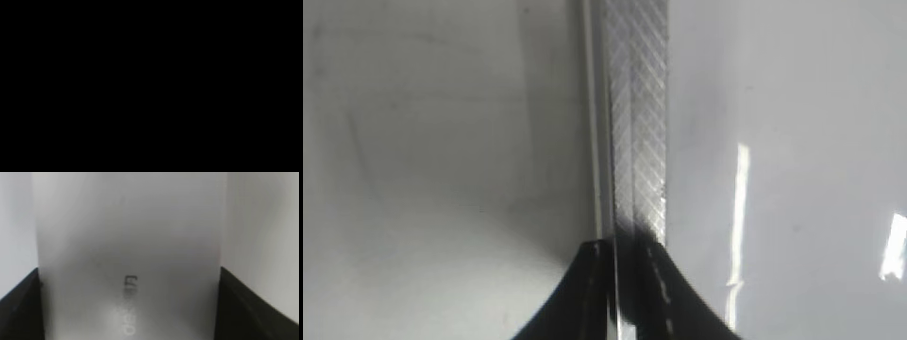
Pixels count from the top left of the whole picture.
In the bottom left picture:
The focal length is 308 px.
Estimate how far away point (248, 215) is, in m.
0.181
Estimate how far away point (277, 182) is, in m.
0.176
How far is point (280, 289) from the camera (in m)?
0.190
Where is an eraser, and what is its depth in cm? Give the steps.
Pixel: (128, 247)
Edge pixels: (38, 241), (220, 241)
Size in the image = 220 − 38 = 182 px
Physical size ≈ 6.2 cm
Distance from the camera = focal length × physical size ÷ size in the image = 308 × 6.2 ÷ 182 = 10.5 cm
